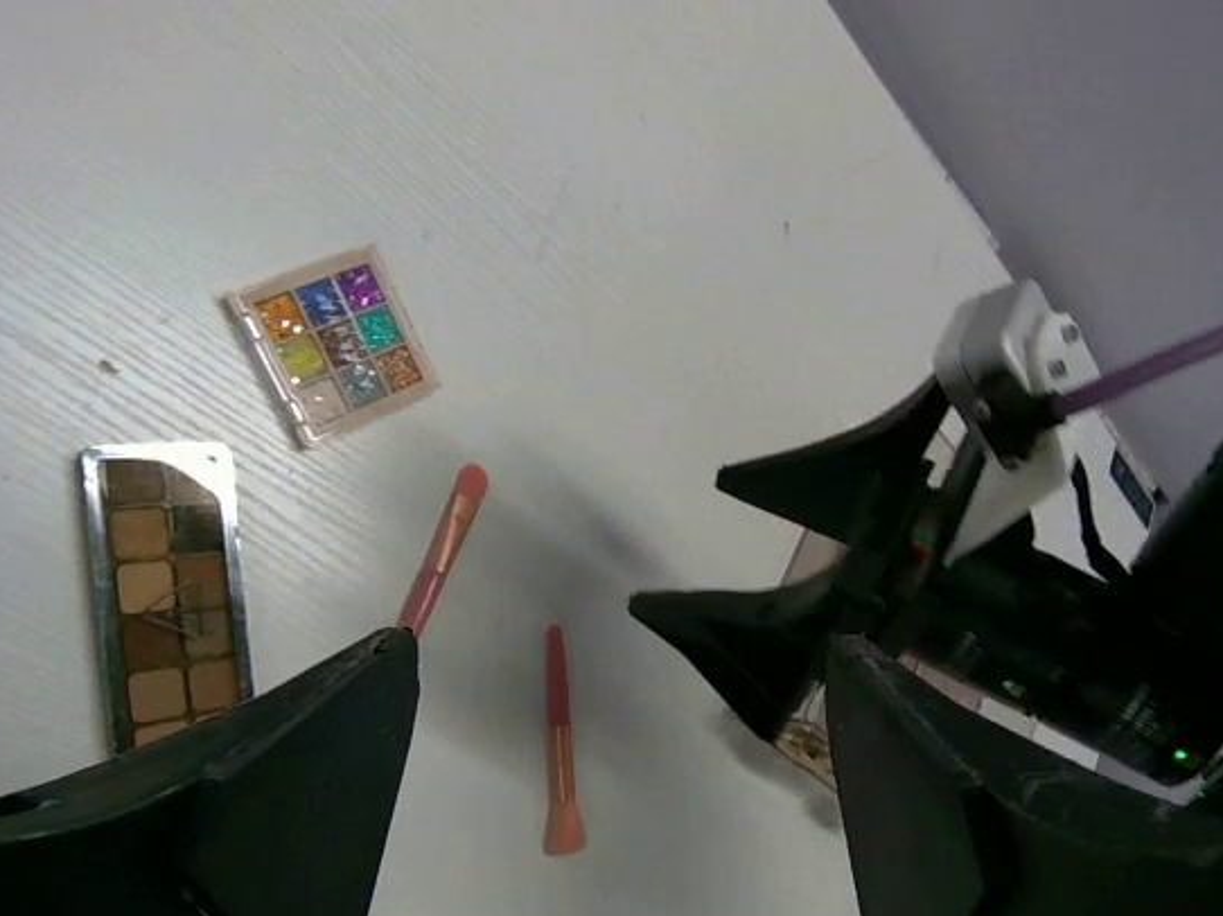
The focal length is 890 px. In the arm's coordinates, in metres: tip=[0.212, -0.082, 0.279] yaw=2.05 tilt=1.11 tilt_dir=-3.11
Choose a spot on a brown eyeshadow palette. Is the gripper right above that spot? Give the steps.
Brown eyeshadow palette: pixel (161, 517)
Going straight down, the gripper lands at: (196, 618)
Offset right in the picture ≈ -0.013 m
Offset up in the picture ≈ 0.040 m
Picture right, in the arm's axes = (cos(yaw), sin(yaw)) = (cos(2.05), sin(2.05)) = (-0.461, 0.887)
Picture up, in the arm's axes = (-sin(yaw), cos(yaw)) = (-0.887, -0.461)
Move = offset right · picture right + offset up · picture up = -0.013 · (-0.461, 0.887) + 0.040 · (-0.887, -0.461) = (-0.029, -0.030) m
New position = tip + move = (0.212, -0.082) + (-0.029, -0.030) = (0.183, -0.112) m
Distance to move = √((-0.029)² + (-0.030)²) = 0.042 m
Lined up (within 0.02 m)? 0.042 ≥ 0.02, so no
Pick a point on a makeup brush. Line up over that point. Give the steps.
Makeup brush: pixel (562, 824)
Going straight down, the gripper lands at: (196, 618)
Offset right in the picture ≈ 0.175 m
Offset up in the picture ≈ -0.106 m
Picture right, in the arm's axes = (cos(yaw), sin(yaw)) = (cos(2.05), sin(2.05)) = (-0.461, 0.887)
Picture up, in the arm's axes = (-sin(yaw), cos(yaw)) = (-0.887, -0.461)
Move = offset right · picture right + offset up · picture up = 0.175 · (-0.461, 0.887) + (-0.106) · (-0.887, -0.461) = (0.013, 0.204) m
New position = tip + move = (0.212, -0.082) + (0.013, 0.204) = (0.225, 0.122) m
Distance to move = √(0.013² + 0.204²) = 0.204 m
Lined up before moving (within 0.02 m)? 0.204 ≥ 0.02, so no
